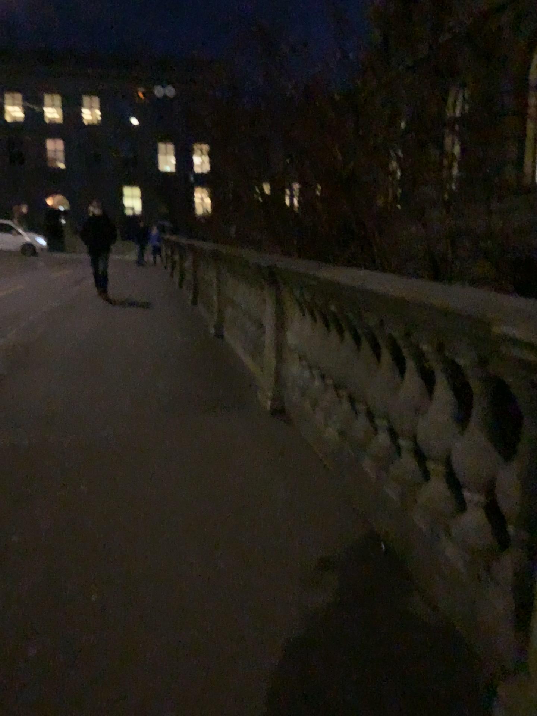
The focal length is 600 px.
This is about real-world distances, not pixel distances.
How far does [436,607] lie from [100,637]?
1.13m

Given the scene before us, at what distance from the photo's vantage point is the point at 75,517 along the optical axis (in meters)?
2.84

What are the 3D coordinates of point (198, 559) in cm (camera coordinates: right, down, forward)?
(-28, 86, 246)

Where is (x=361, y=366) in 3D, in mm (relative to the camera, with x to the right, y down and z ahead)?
(463, 81, 2971)

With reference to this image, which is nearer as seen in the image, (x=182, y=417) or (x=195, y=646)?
(x=195, y=646)

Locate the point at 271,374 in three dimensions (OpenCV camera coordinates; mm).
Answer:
(30, 185, 4488)

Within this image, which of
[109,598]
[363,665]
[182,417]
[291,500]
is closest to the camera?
[363,665]

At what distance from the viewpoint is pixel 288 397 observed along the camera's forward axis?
4.15m

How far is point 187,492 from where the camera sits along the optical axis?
10.1 feet

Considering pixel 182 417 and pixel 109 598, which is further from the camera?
pixel 182 417

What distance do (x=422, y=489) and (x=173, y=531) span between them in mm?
1122

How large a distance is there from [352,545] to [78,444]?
2.04 meters

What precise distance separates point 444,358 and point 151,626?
1.37 metres

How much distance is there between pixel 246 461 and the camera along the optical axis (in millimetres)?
3469

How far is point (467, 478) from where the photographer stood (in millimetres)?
2041

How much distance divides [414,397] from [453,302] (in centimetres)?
61

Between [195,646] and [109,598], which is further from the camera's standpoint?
[109,598]

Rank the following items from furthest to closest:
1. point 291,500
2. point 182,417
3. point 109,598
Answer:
point 182,417 → point 291,500 → point 109,598

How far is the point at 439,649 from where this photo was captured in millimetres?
1901

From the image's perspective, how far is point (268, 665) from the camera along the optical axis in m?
1.85

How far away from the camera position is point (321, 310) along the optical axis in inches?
135

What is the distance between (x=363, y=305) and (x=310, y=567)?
3.62ft

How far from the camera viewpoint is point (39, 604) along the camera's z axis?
2.19 m
